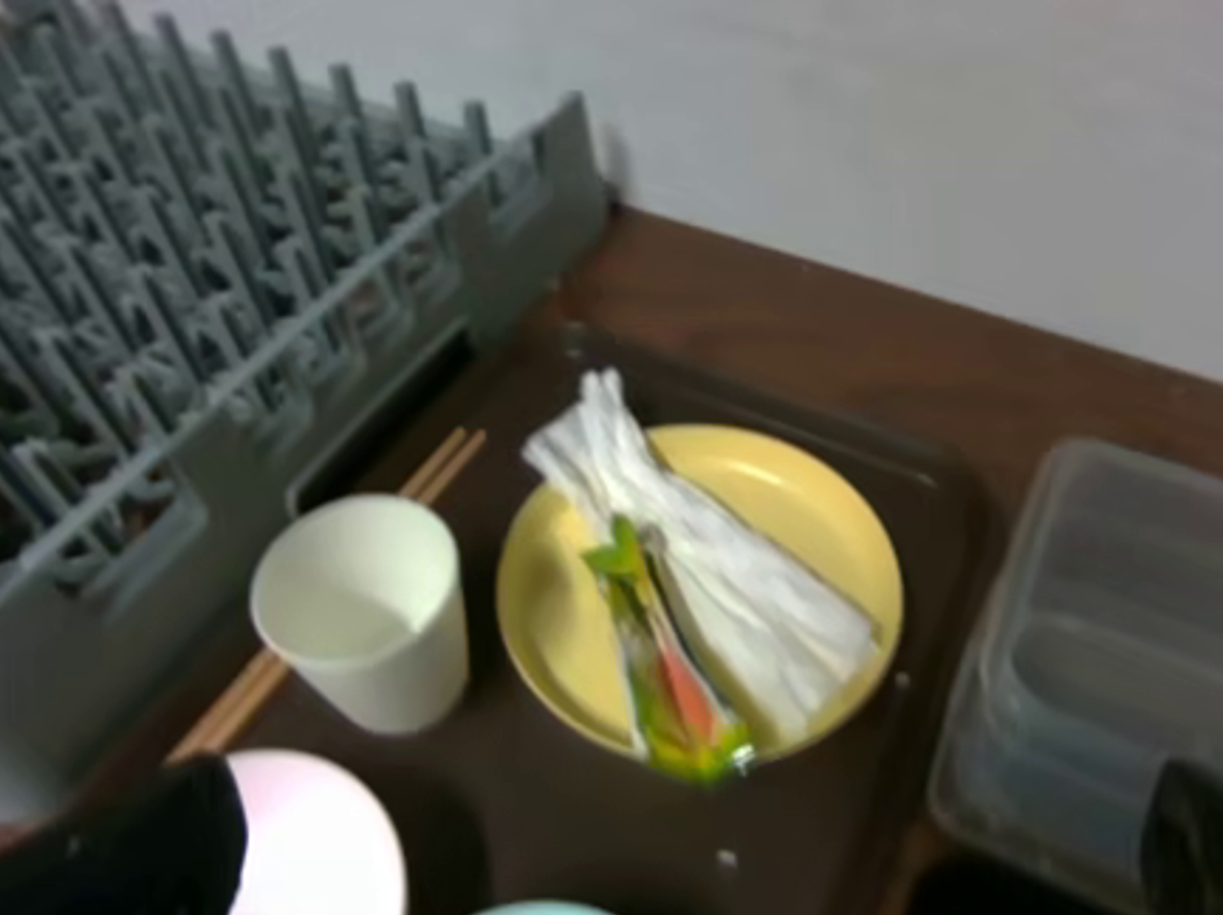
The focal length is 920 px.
<question>Counting pixel columns from the left edge, does the white cup at <360, 577> come before the middle column?
a) yes
b) no</question>
<answer>a) yes</answer>
<question>After mirroring the image left-to-right, is the white cup at <360, 577> on the left or right side?
a) left
b) right</question>
<answer>b) right</answer>
